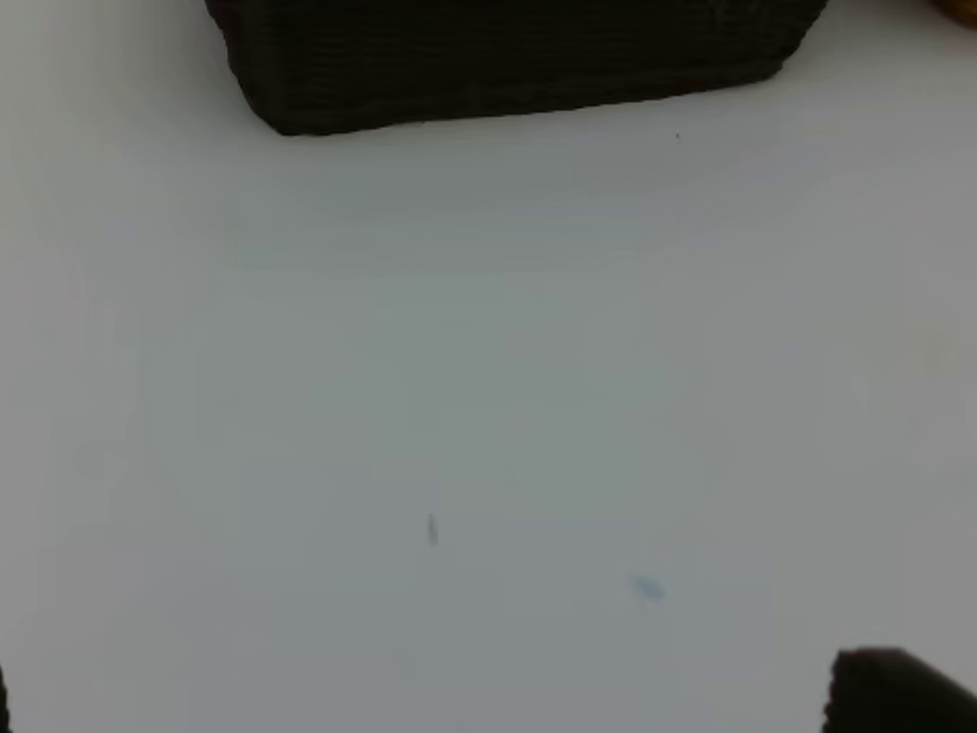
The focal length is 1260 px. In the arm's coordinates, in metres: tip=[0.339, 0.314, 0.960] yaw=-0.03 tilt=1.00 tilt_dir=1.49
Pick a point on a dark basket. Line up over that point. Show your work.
Dark basket: at (518, 36)
Where the gripper would land: below the picture
Error right in the picture: about 0.071 m
Error up in the picture: about 0.356 m
Picture right, in the arm's axes = (cos(yaw), sin(yaw)) = (cos(-0.03), sin(-0.03)) = (1.000, -0.030)
Picture up, in the arm's axes = (-sin(yaw), cos(yaw)) = (0.030, 1.000)
Move = error right * picture right + error up * picture up = 0.071 * (1.000, -0.030) + 0.356 * (0.030, 1.000) = (0.082, 0.354) m
Goal = tip + move = (0.339, 0.314) + (0.082, 0.354) = (0.421, 0.668) m
Distance to move = sqrt(0.082^2 + 0.354^2) = 0.363 m
Lined up to begin with (within 0.02 m)? 0.363 >= 0.02, so no
